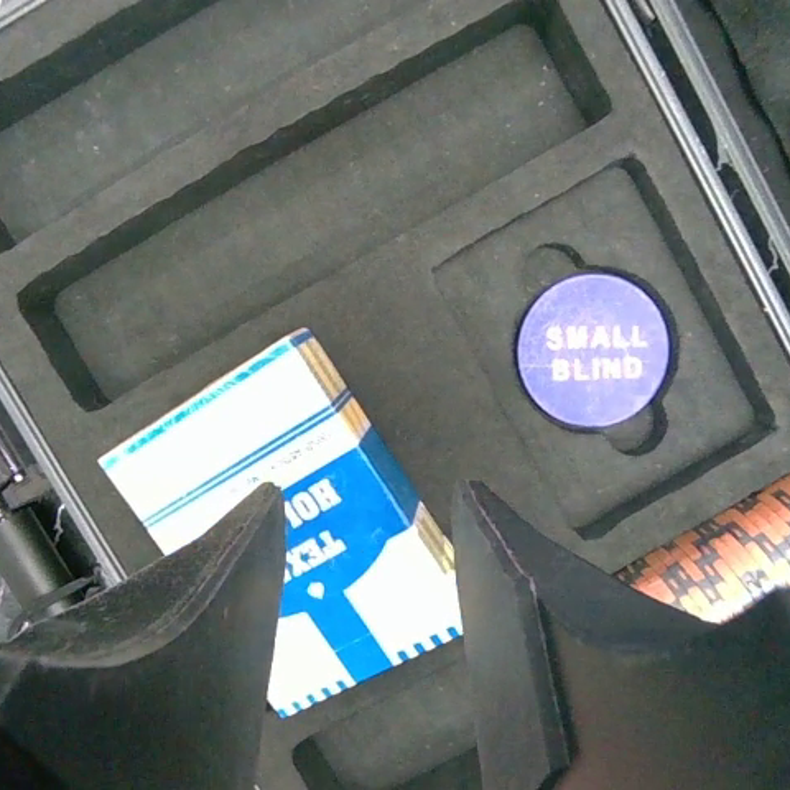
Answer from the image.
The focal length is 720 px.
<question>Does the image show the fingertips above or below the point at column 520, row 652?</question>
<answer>Above.</answer>
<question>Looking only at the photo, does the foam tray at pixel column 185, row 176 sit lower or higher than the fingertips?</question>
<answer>Higher.</answer>
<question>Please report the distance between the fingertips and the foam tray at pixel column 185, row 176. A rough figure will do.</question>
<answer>Roughly 11 centimeters.</answer>
